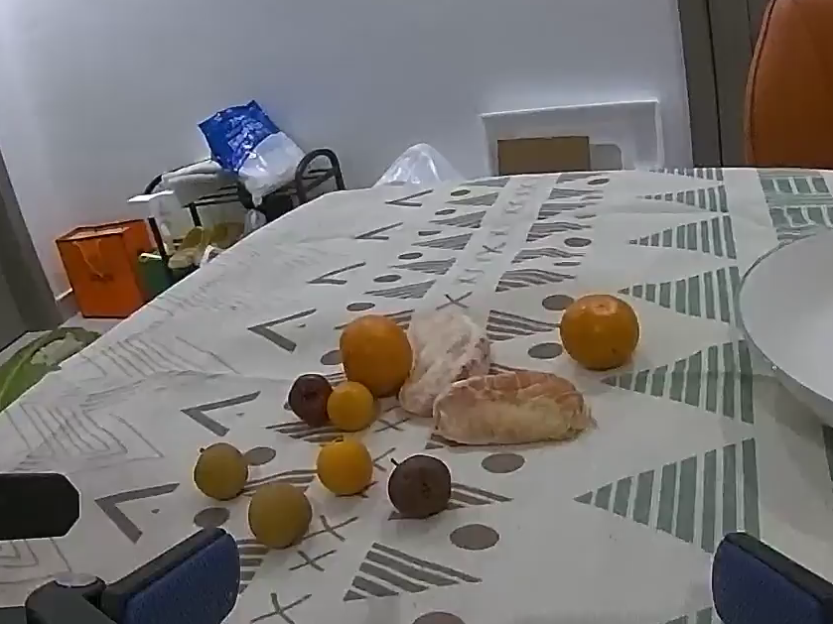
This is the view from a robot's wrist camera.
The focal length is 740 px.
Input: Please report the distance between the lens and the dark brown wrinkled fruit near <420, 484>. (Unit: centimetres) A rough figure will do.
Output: 30 centimetres
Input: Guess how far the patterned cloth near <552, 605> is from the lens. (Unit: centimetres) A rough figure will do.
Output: 25 centimetres
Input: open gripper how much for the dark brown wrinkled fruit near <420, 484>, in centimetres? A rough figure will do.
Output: 3 centimetres
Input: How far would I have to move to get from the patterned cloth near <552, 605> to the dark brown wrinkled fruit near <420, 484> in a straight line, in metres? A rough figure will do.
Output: 0.08 metres
